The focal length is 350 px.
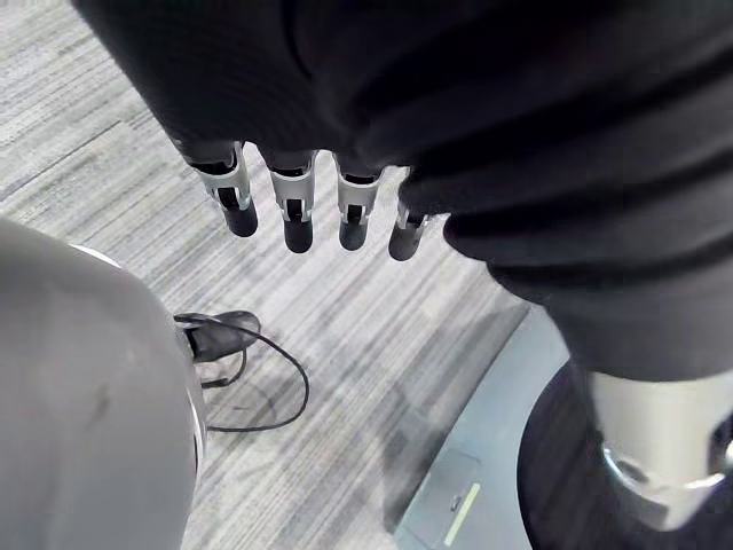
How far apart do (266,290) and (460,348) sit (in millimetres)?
395

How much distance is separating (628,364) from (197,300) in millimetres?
579

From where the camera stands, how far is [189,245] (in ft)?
1.844

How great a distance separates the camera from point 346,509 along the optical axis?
578 mm

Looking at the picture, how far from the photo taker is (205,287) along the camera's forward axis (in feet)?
1.841

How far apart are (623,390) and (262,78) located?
0.134 meters

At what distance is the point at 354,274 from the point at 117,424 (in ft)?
1.625

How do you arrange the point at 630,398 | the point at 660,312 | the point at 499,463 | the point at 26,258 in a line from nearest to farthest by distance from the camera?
the point at 660,312 → the point at 630,398 → the point at 26,258 → the point at 499,463

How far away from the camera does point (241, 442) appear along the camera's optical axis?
0.544 meters

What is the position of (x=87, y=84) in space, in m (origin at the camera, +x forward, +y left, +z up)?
(0.546, 0.460, 0.326)

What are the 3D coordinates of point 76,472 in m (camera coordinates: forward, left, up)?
(0.152, 0.133, -0.082)

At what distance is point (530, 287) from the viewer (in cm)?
8.9

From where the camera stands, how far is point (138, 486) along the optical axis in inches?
7.09

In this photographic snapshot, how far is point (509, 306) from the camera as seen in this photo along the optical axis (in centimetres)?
75.0

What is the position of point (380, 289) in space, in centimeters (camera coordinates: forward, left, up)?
(66.5, -1.1, -0.4)

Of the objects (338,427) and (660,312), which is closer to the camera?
(660,312)

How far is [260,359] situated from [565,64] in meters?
0.594

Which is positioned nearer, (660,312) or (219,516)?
(660,312)

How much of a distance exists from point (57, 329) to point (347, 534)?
0.574 metres

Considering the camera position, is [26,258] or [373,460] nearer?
[26,258]

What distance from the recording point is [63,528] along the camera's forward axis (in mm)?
144

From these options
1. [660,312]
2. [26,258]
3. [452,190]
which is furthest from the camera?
[26,258]

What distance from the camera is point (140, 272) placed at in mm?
533
